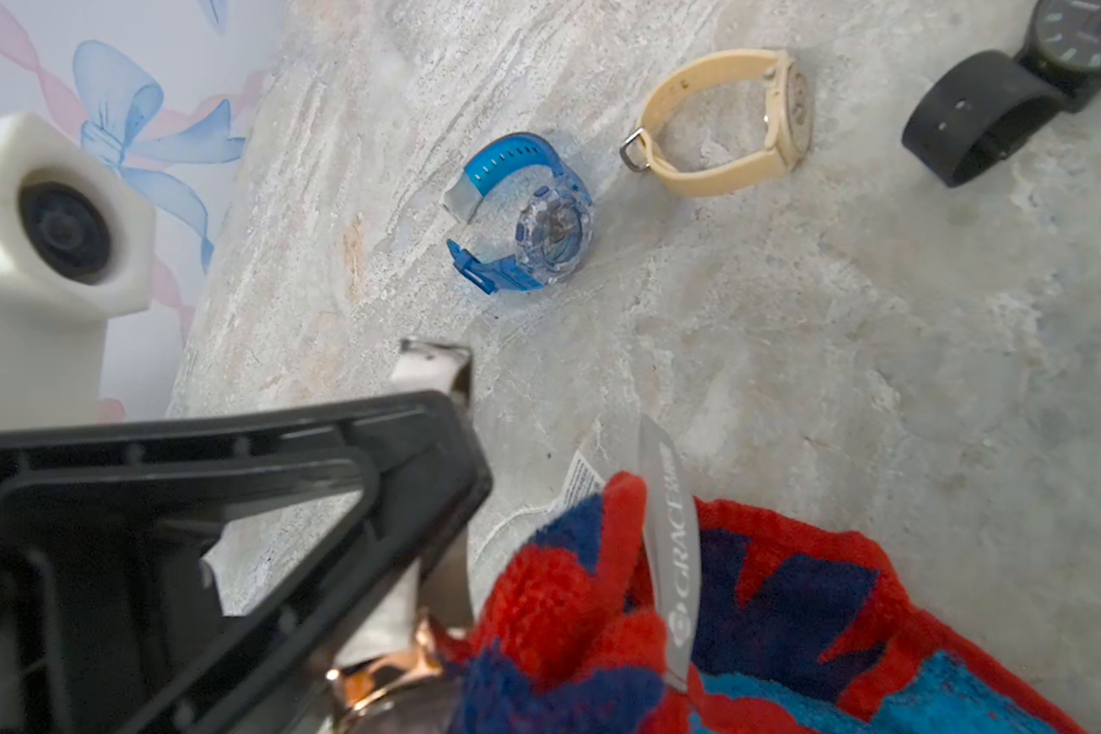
[request] If this photo were mirrored by mistake, on which side of the blue watch at pixel 553,224 would the beige watch at pixel 733,66 appear, left or right?
[reply] Left.
[request] If the beige watch at pixel 733,66 slid steadily leftward across the picture while the blue watch at pixel 553,224 stayed put, would their side-to-side gap shrink at first?
[reply] Yes.
